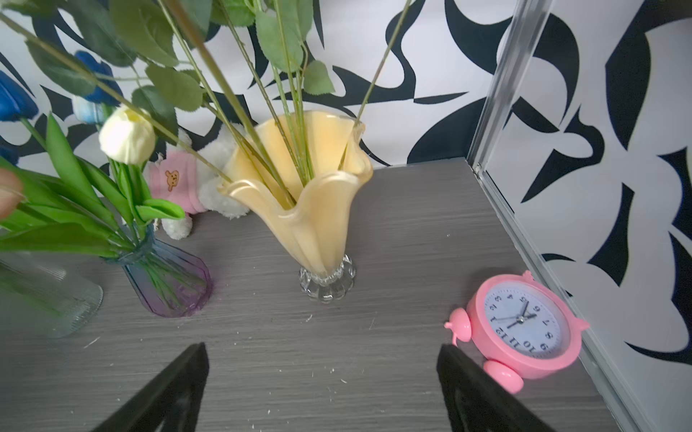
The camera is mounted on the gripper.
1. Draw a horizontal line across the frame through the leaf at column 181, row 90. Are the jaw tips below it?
Yes
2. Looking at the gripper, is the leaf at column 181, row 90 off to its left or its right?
Left
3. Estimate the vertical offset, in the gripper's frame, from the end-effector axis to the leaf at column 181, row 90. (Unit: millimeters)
87 mm up
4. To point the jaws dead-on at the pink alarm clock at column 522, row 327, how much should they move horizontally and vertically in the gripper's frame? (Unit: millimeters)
222 mm right; 147 mm down
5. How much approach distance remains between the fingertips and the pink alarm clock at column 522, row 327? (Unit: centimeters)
Roughly 14.0 cm
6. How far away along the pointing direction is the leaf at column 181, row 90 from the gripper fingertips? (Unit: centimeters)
Roughly 14.6 cm
